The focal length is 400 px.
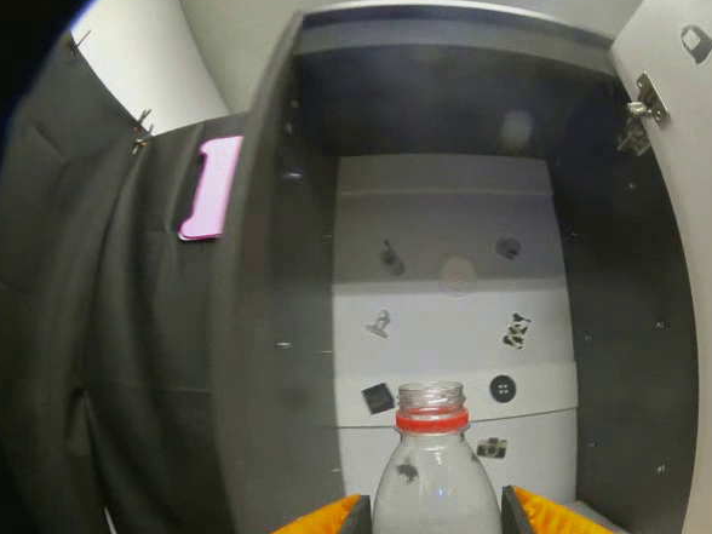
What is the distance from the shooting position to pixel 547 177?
612mm

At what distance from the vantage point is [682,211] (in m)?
0.238

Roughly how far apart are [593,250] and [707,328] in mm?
253

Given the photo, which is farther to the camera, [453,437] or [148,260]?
[148,260]

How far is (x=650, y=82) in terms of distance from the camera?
0.812 ft

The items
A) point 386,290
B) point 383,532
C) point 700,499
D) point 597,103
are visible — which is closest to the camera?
point 383,532

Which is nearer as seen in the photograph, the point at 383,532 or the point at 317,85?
the point at 383,532

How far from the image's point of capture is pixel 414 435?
4.81 inches

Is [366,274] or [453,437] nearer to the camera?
[453,437]

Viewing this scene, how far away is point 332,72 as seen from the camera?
0.396m

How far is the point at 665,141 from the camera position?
0.248m

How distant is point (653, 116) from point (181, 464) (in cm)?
101.3

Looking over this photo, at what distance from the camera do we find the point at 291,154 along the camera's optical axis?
0.377 meters

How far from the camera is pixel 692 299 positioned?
22.6cm

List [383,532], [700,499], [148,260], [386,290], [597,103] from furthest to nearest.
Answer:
[148,260]
[386,290]
[597,103]
[700,499]
[383,532]

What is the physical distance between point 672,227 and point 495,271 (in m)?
0.328

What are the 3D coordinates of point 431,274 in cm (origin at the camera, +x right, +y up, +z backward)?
(11.5, -1.2, -57.8)

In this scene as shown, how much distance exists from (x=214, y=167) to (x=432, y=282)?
0.723 m

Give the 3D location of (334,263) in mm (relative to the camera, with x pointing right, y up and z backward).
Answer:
(-33, 7, -592)

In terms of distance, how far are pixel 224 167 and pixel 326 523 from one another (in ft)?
3.289

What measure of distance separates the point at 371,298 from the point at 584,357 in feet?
1.092

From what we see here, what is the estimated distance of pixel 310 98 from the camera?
43.8 centimetres

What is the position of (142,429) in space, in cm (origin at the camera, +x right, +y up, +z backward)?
(-50.8, -38.4, -69.9)
